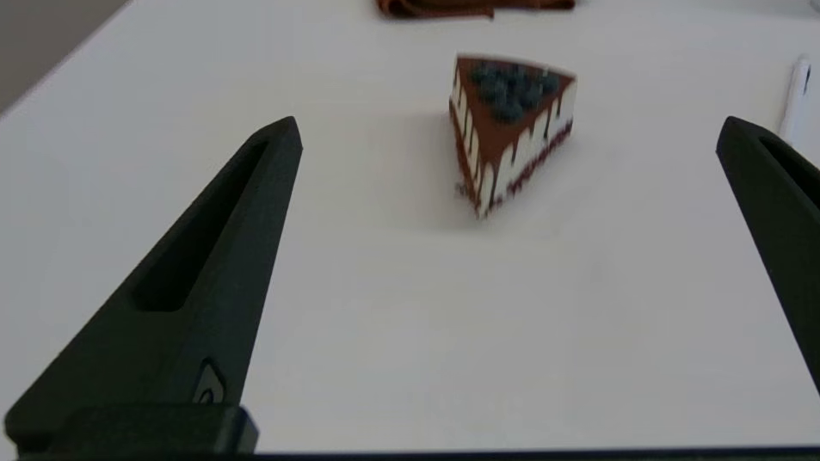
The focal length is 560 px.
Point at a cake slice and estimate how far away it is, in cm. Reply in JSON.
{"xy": [511, 102], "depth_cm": 27.8}
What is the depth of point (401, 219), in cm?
27.8
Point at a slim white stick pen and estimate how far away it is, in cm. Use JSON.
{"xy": [801, 72], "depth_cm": 41.4}
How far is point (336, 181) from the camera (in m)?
0.294
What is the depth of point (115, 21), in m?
0.397
